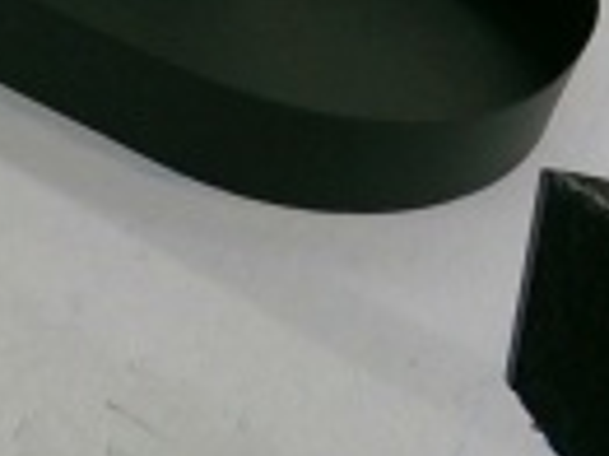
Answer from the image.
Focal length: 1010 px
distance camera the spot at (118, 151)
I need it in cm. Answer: 25.3
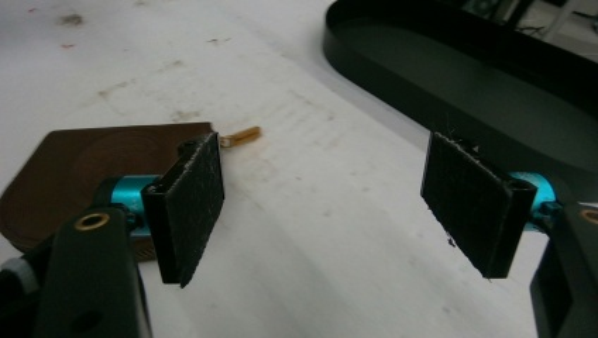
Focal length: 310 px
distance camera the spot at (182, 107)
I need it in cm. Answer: 24.2
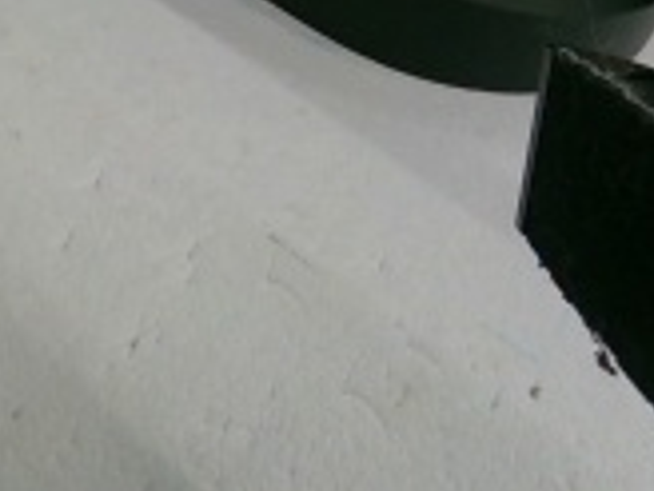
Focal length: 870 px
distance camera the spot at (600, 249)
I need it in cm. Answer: 10.4
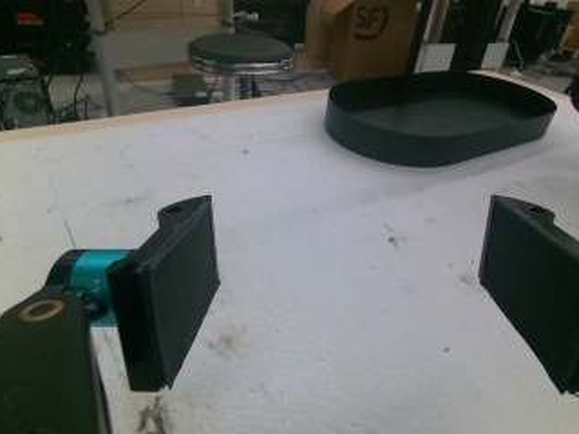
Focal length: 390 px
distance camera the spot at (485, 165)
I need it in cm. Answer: 35.4
